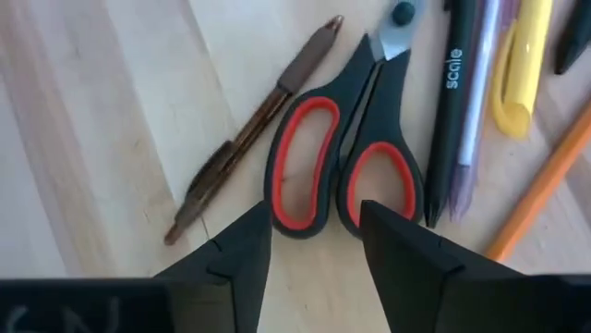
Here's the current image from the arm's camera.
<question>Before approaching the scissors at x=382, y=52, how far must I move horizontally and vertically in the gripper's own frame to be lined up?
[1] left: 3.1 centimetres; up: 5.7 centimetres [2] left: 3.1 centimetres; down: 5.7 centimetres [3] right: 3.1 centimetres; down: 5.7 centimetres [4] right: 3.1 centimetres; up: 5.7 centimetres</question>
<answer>4</answer>
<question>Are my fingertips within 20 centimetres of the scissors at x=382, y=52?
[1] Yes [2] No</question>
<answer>1</answer>
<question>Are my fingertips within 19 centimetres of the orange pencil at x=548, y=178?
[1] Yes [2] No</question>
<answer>1</answer>
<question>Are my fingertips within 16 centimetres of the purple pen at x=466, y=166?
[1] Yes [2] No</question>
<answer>1</answer>
